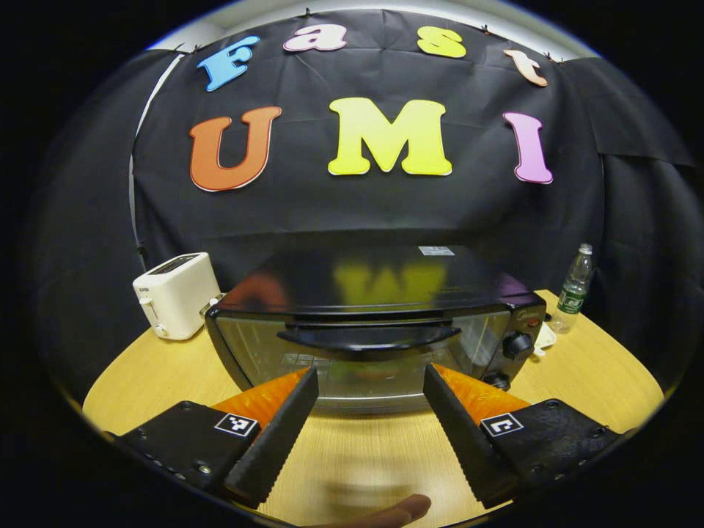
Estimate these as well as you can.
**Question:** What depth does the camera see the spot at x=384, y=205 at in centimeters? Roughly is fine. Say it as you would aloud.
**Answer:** fifty-eight centimetres

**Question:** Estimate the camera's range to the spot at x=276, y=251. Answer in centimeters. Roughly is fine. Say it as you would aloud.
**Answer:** sixty-one centimetres

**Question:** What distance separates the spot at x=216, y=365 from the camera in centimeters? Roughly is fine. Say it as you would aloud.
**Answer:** thirty-three centimetres

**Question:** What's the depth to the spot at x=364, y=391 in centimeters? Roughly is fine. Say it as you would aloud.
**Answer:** twenty-two centimetres

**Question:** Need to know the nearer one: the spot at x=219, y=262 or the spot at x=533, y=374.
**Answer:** the spot at x=533, y=374

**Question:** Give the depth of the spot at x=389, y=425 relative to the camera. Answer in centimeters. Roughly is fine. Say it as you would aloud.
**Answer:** twenty-two centimetres

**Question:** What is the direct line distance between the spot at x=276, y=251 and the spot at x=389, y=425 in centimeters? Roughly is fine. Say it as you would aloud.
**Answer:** fifty-two centimetres

